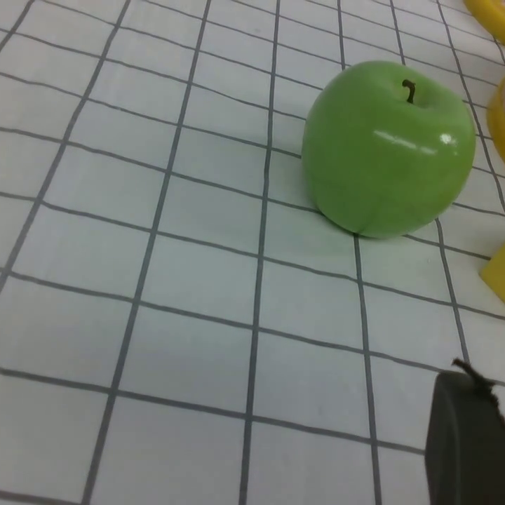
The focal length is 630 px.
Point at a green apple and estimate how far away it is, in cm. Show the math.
Position in the image: (388, 148)
Edge pixels: (344, 229), (425, 75)
Size in the image = √((425 - 344)² + (229 - 75)²) = 174 px
True size ≈ 7.8 cm
Distance from the camera = focal length × true size / size in the image = 630 × 7.8 / 174 = 28.2 cm
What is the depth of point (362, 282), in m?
0.288
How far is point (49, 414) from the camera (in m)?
0.202
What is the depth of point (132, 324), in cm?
23.4
